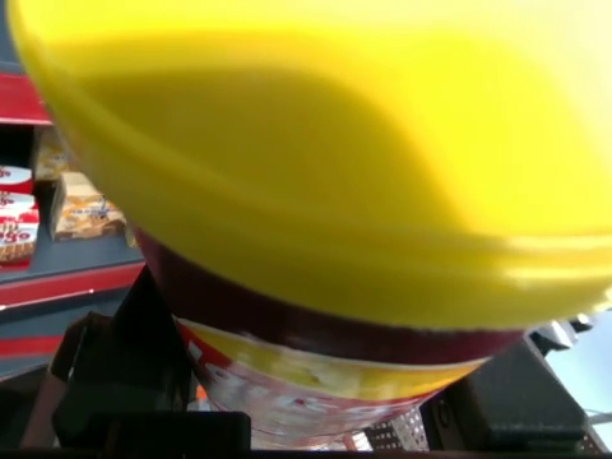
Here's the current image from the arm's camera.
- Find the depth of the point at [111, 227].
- Approx. 67.1 cm
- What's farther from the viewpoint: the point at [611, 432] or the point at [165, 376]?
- The point at [611, 432]
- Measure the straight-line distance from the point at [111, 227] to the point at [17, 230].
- Approx. 17.2 cm
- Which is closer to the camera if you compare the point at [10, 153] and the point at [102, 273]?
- The point at [10, 153]
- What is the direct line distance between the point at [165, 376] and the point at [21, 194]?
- Approx. 56.1 cm
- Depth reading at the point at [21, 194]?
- Approx. 51.0 cm
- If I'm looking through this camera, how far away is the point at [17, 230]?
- Approx. 50.6 cm
